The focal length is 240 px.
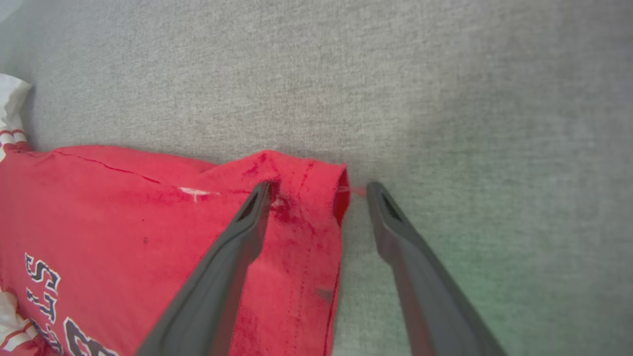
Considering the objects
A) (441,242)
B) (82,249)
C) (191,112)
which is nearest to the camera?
(441,242)

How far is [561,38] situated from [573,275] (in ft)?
0.265

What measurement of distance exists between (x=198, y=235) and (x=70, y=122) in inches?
6.02

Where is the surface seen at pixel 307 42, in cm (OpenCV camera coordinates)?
(-0.3, -6.0, 10.8)

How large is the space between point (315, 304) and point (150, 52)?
172 millimetres

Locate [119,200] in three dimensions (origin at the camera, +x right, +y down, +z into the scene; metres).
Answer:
(-0.124, 0.017, 0.150)

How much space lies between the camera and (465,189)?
0.086 meters

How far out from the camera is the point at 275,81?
0.113 m

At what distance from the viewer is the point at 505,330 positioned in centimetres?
8.2

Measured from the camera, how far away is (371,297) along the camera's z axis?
97mm

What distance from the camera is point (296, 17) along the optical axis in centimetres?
11.1

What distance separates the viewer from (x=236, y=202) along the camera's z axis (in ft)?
0.380

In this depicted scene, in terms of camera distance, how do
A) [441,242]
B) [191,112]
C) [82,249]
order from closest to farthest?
[441,242] < [191,112] < [82,249]

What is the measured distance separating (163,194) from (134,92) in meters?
0.071

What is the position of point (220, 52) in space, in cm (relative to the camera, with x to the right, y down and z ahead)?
(-4.9, -6.4, 12.5)

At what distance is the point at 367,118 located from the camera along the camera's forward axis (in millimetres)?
98

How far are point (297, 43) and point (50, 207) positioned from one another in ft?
0.769

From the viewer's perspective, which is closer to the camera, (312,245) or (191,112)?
(312,245)

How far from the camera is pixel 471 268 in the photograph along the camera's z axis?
3.37 inches

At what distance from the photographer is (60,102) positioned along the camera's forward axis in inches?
7.25

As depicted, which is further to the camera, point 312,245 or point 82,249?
point 82,249

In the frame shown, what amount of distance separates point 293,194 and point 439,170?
0.057m

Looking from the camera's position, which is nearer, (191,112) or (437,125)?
(437,125)
